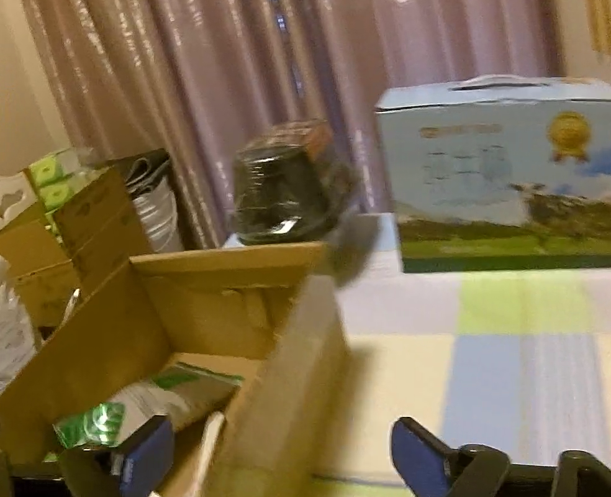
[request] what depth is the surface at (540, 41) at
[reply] I'd say 1.138 meters.
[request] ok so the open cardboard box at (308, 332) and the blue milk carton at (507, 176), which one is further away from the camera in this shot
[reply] The farther one is the blue milk carton.
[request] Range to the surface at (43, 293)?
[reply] Depth: 1.059 meters.
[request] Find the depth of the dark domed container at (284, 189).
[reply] The camera is 0.488 meters from the dark domed container at (284, 189).
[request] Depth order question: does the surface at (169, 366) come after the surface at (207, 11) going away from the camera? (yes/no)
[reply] no
